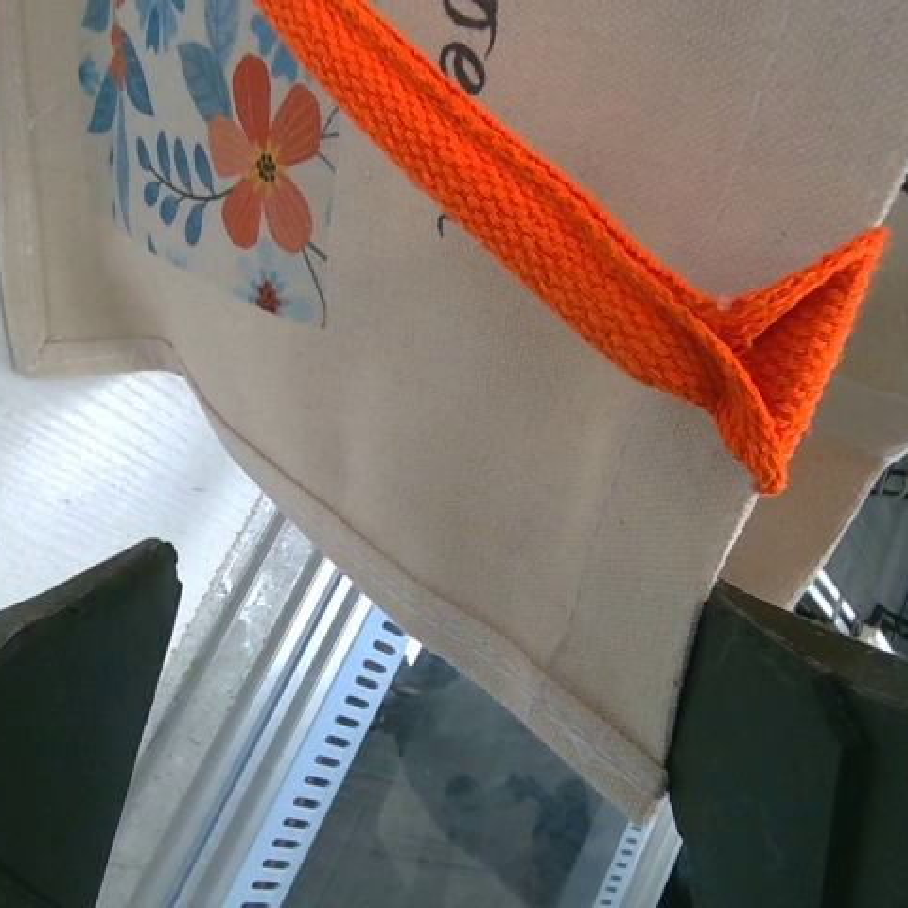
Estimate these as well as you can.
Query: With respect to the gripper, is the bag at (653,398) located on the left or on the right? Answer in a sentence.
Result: To center on the bag at (653,398), the arm must translate right.
